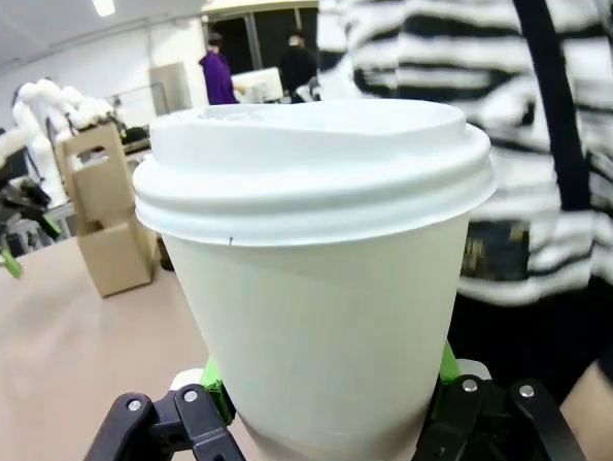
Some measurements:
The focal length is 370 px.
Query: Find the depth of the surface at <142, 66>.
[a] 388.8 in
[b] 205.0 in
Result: [b]
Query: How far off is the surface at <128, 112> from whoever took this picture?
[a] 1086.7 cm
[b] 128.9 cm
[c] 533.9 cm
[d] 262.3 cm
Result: [c]
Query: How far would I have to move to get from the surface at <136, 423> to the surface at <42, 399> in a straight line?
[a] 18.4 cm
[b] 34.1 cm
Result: [b]
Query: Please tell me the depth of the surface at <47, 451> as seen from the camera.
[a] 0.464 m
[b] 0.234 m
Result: [b]
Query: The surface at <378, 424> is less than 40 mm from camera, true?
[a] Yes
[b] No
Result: [b]
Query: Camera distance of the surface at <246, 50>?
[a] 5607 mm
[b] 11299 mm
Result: [a]
